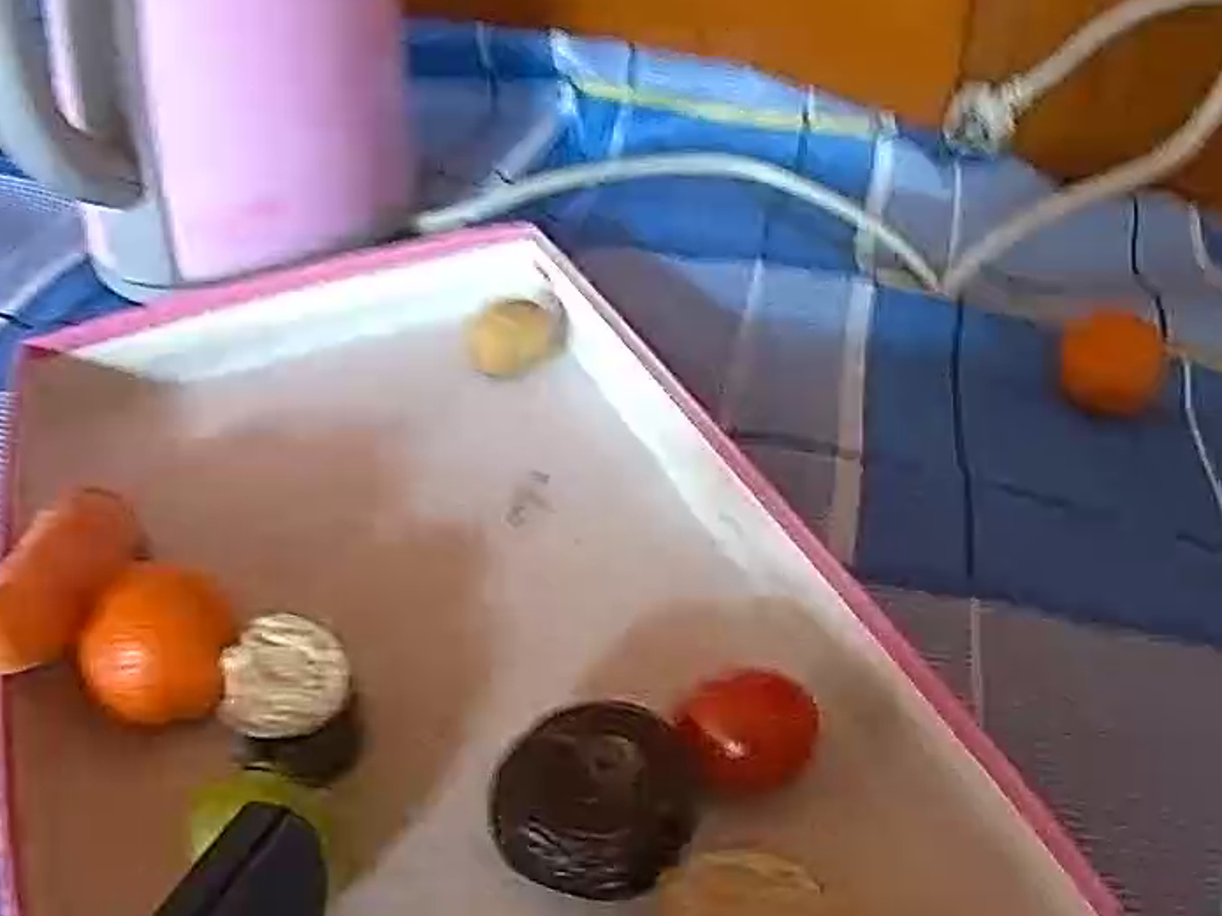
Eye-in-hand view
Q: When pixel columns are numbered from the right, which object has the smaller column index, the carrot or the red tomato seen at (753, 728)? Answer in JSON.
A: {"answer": "the red tomato"}
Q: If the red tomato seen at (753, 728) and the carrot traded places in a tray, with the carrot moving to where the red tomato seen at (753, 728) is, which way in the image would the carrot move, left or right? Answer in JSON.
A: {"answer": "right"}
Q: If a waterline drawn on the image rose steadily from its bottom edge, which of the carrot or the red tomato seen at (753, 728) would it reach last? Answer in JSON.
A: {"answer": "the carrot"}
